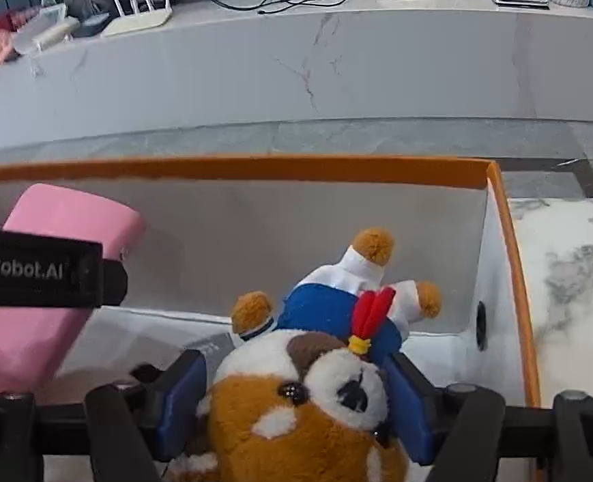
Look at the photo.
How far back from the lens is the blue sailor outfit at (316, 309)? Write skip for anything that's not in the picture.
16 cm
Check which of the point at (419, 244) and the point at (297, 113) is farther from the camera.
the point at (297, 113)
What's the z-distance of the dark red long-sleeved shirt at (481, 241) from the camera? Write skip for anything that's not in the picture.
skip
